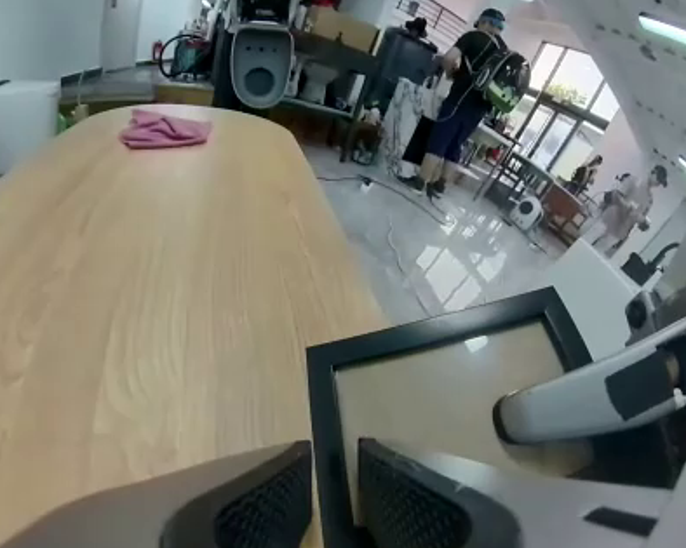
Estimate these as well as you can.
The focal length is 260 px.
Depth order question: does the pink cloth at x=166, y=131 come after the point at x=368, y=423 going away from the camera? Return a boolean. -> true
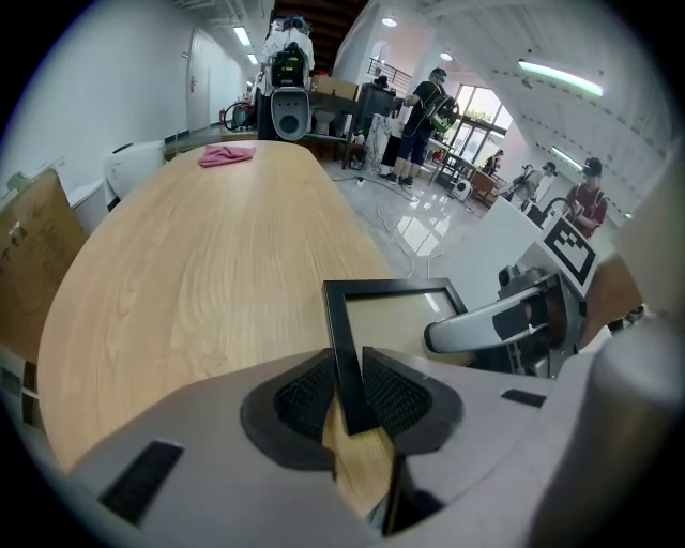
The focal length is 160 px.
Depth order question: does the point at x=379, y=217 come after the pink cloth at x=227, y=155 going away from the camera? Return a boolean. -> true
